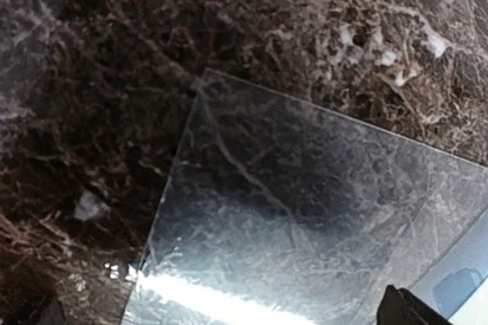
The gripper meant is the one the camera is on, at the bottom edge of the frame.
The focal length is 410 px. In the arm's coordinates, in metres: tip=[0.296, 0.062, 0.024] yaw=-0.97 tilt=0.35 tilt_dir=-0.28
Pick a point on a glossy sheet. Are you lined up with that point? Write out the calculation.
Glossy sheet: pixel (297, 209)
Spot straight below the gripper: (209, 293)
Error right in the image ~ 0.024 m
Error up in the image ~ 0.023 m
Image right, in the arm's axes = (cos(yaw), sin(yaw)) = (cos(-0.97), sin(-0.97)) = (0.565, -0.825)
Image up, in the arm's axes = (-sin(yaw), cos(yaw)) = (0.825, 0.565)
Move = error right * image right + error up * image up = 0.024 * (0.565, -0.825) + 0.023 * (0.825, 0.565) = (0.033, -0.007) m
Goal = tip + move = (0.296, 0.062) + (0.033, -0.007) = (0.329, 0.055) m
Length of the move = sqrt(0.033**2 + (-0.007)**2) = 0.034 m
Lined up (within 0.02 m)? 0.034 >= 0.02, so no
